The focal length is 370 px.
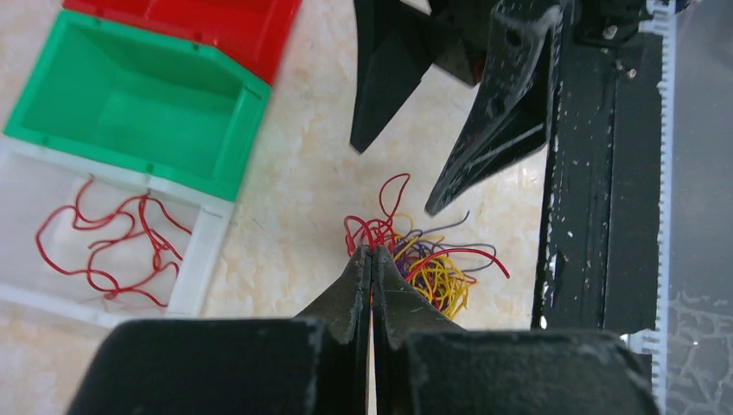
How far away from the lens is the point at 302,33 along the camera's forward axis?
0.41 m

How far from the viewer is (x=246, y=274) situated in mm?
367

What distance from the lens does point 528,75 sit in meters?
0.15

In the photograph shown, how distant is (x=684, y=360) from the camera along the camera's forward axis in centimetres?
36.4

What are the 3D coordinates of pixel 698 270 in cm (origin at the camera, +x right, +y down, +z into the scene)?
(33.6, 6.5, 38.1)

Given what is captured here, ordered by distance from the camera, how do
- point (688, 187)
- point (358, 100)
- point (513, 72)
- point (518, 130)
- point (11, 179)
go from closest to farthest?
point (513, 72), point (518, 130), point (358, 100), point (11, 179), point (688, 187)

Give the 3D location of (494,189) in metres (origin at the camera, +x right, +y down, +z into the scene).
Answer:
(0.128, -0.019, 0.392)

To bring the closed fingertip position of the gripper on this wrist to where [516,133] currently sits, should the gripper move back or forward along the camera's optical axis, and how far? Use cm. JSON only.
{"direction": "forward", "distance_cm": 4.5}

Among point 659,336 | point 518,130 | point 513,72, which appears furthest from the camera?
point 659,336

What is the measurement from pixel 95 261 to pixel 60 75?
0.17 m

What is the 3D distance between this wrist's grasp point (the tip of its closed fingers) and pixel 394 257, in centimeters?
21.7

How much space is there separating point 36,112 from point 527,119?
387 millimetres

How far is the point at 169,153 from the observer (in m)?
0.38

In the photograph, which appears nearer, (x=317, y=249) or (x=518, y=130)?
(x=518, y=130)

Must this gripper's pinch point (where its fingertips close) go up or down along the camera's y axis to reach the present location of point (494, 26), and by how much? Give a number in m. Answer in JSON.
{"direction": "up", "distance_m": 0.088}

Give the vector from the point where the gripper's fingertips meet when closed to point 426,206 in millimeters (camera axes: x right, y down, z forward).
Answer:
(31, -20, 63)

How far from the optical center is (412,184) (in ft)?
1.28

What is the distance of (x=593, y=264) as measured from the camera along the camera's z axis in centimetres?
38.1

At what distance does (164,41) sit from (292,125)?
0.13 metres

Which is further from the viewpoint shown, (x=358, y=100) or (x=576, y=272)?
(x=576, y=272)

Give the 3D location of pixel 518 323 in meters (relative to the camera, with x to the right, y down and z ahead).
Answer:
(0.145, 0.116, 0.370)

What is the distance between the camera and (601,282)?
1.238 ft

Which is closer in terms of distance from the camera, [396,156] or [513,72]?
[513,72]

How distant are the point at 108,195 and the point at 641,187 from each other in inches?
21.72

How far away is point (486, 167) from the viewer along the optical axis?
0.21m

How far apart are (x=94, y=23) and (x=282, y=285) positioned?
285 mm

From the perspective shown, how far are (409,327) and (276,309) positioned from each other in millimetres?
316
